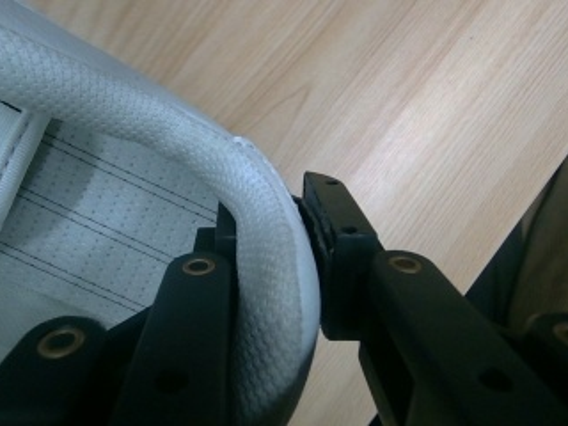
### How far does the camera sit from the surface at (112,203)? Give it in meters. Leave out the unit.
0.16

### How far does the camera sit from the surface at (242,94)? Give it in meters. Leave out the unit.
0.18

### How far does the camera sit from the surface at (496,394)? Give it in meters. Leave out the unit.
0.05

